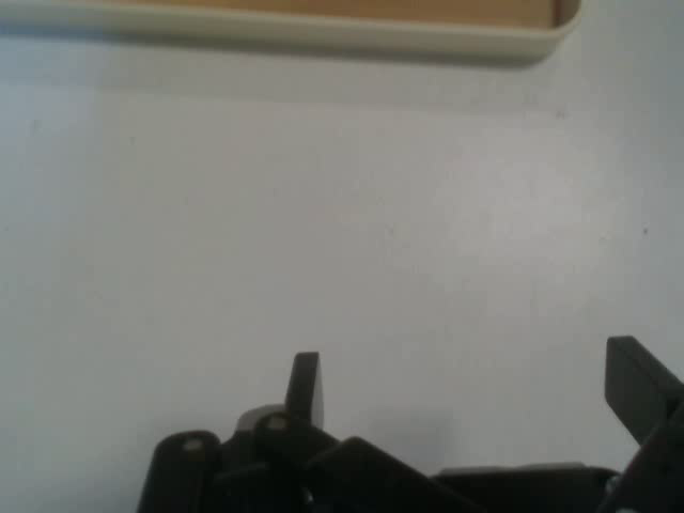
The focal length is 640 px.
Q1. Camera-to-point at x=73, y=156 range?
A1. 30.3 cm

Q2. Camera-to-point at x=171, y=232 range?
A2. 29.9 cm

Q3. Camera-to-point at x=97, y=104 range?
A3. 30.7 cm

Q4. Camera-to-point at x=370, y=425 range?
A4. 29.0 cm

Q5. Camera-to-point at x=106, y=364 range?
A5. 28.9 cm

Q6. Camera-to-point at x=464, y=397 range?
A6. 29.4 cm

